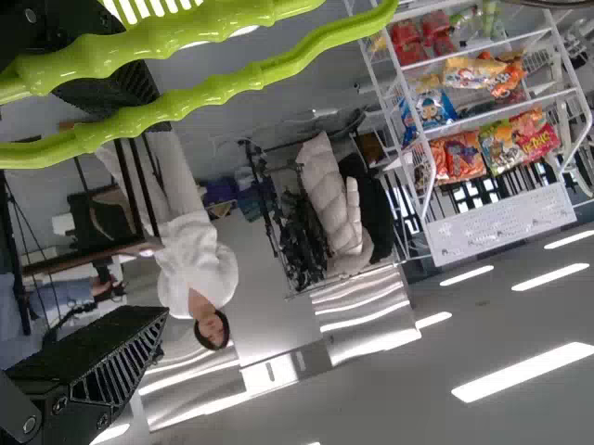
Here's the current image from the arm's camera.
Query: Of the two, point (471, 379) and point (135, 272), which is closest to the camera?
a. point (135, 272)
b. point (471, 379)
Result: b
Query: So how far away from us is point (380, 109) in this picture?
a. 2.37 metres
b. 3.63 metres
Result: b
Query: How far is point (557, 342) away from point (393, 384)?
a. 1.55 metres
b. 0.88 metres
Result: a
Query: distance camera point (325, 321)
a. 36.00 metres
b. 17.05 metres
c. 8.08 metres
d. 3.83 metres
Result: d
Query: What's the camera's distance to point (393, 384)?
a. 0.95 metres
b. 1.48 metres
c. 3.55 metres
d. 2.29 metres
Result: c
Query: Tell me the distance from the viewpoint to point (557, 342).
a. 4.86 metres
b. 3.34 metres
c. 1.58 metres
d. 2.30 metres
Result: b
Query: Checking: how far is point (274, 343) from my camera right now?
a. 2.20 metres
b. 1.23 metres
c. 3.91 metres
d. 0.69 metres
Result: c
